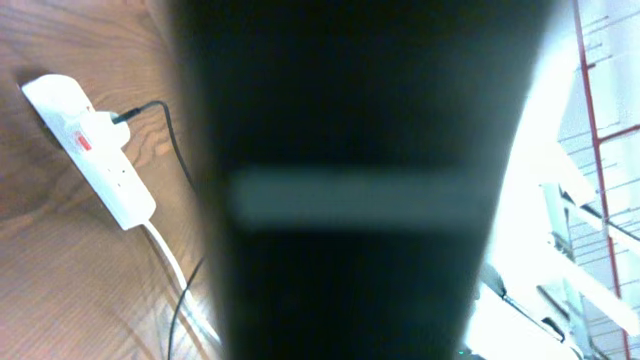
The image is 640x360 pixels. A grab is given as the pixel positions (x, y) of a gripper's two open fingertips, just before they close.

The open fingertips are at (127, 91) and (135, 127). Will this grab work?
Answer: Yes

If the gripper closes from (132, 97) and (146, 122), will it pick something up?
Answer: Yes

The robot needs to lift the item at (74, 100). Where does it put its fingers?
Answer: [[110, 80], [164, 137]]

